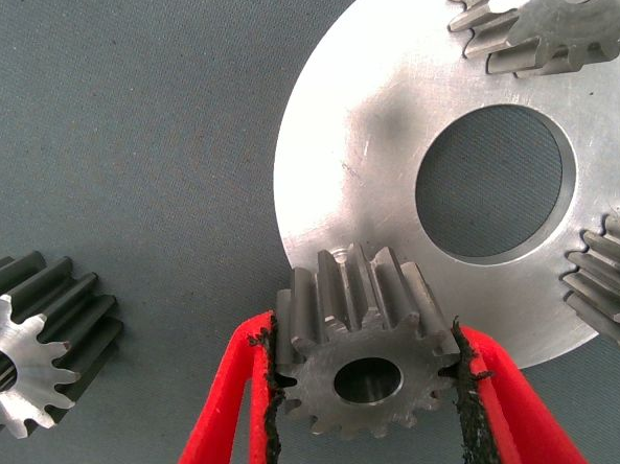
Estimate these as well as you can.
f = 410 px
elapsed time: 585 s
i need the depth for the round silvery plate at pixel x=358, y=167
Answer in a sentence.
It's about 4.9 inches away.
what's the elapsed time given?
the elapsed time is 585 s.
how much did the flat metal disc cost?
i can't tell the disc's price from a photo.
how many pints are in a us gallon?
8 pints
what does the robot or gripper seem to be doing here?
gripping or placing a metal gear
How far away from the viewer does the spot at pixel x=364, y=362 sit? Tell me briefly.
Depth: 3.7 inches.
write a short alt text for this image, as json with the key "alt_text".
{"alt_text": "red gripper fingers around a metal gear beside a round metal plate, with more gears nearby on a dark surface"}
